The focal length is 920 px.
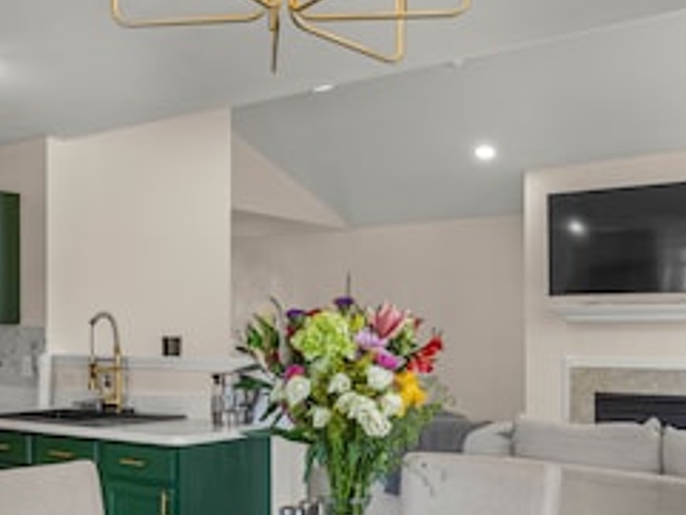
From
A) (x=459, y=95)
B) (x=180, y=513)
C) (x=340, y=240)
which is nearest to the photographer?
(x=180, y=513)

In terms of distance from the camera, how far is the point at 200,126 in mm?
5837

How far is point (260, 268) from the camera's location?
9505mm

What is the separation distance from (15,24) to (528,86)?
13.7 ft

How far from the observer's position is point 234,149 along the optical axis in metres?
8.00

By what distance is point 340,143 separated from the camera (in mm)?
7857

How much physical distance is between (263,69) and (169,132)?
1.96 meters

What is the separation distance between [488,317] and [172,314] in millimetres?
3670

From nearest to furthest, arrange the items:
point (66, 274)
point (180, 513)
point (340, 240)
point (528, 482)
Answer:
point (528, 482) < point (180, 513) < point (66, 274) < point (340, 240)

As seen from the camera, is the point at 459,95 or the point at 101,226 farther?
the point at 459,95

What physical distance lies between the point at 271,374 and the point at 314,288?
7.61 metres

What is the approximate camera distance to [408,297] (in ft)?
28.6

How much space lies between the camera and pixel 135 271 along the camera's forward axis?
5.37 m

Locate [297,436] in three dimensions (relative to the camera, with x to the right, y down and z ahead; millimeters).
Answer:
(-80, 304, 1525)

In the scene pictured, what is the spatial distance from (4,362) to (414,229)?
4.59 meters

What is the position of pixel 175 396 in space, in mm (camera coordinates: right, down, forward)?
(-875, 723, 4627)

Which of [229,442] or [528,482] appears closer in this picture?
[528,482]

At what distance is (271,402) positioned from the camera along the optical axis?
1.55m

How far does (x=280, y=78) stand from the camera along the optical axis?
403 centimetres

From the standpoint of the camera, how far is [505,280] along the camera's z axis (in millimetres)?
8268

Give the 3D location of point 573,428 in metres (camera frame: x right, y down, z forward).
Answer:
(0.91, 0.69, 3.68)

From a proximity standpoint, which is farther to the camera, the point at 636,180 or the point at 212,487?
the point at 636,180

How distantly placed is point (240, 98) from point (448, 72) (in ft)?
8.82
